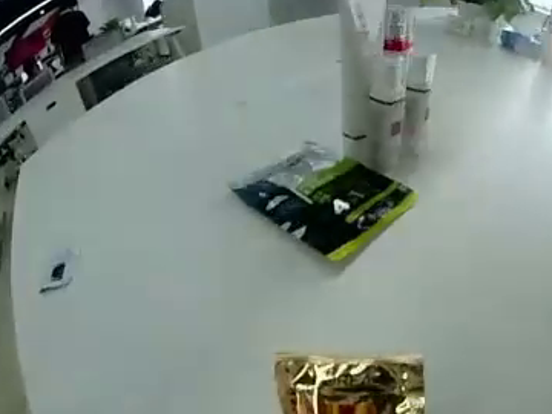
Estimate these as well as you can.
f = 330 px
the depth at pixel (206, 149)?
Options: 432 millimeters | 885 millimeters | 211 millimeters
432 millimeters
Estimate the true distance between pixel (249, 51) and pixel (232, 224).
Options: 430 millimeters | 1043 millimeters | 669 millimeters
669 millimeters
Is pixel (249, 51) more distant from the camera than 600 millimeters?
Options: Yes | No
Yes
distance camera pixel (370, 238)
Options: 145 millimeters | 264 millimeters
264 millimeters
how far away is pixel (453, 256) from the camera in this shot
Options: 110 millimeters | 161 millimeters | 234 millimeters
234 millimeters
